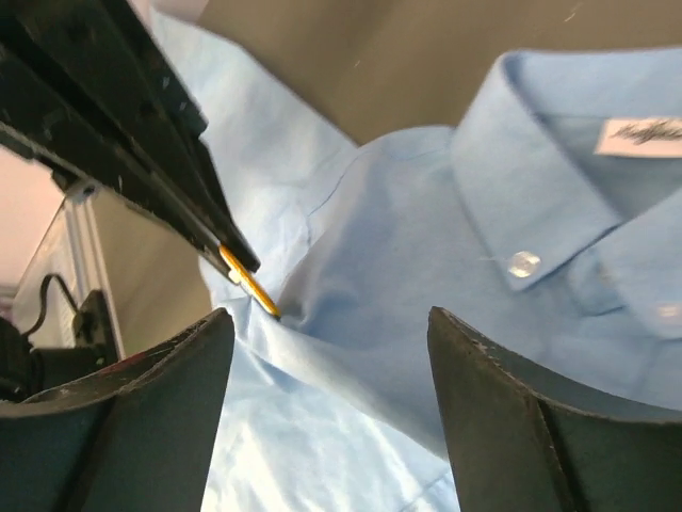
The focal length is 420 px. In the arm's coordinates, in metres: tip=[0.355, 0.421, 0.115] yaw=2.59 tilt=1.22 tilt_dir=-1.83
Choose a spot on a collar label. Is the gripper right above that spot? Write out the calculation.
Collar label: at (645, 133)
Going straight down, the gripper lands at: (437, 330)
Offset right in the picture ≈ 0.100 m
Offset up in the picture ≈ 0.073 m
Picture right, in the arm's axes = (cos(yaw), sin(yaw)) = (cos(2.59), sin(2.59)) = (-0.852, 0.524)
Picture up, in the arm's axes = (-sin(yaw), cos(yaw)) = (-0.524, -0.852)
Move = offset right × picture right + offset up × picture up = 0.100 × (-0.852, 0.524) + 0.073 × (-0.524, -0.852) = (-0.123, -0.010) m
Target = tip + move = (0.355, 0.421) + (-0.123, -0.010) = (0.232, 0.411) m
Distance to move = √((-0.123)² + (-0.010)²) = 0.123 m
Lined up (within 0.02 m)? 0.123 ≥ 0.02, so no
